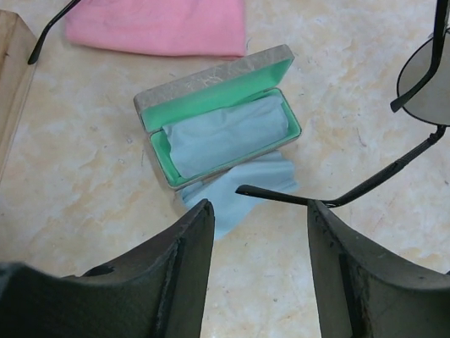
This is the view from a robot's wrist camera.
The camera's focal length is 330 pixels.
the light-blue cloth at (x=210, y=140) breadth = 5.6 centimetres
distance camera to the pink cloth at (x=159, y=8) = 37.9 centimetres
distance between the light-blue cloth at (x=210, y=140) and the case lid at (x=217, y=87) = 7.1 centimetres
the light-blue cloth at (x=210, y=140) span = 13.8 centimetres
